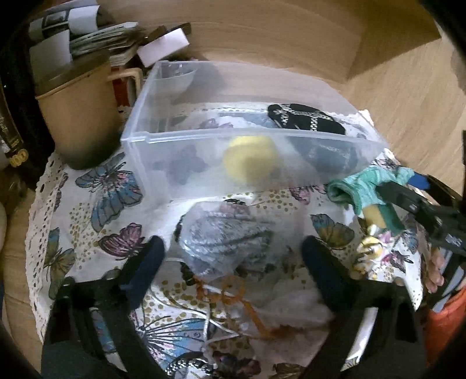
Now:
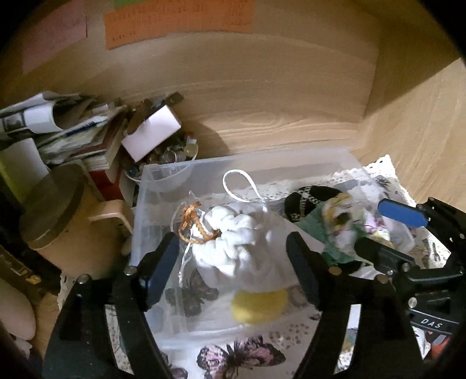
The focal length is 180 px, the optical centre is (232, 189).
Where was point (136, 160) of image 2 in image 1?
[146, 66]
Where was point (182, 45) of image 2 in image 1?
out of view
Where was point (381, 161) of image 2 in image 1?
[360, 113]
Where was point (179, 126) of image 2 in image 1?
[188, 43]
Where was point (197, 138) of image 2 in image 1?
hidden
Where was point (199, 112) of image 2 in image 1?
[202, 45]
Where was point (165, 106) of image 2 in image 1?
[179, 29]
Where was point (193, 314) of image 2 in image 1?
[179, 183]
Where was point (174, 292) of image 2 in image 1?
[162, 164]
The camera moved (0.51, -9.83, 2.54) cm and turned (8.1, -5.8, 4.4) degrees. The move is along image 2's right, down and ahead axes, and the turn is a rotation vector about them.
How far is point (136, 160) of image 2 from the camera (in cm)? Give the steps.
Same point in image 1: (146, 66)
Lens distortion: too large to triangulate
Estimated depth ≈ 19.1 cm
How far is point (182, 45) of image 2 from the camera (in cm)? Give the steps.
Same point in image 1: out of view, so can't triangulate
Estimated depth ≈ 17.4 cm
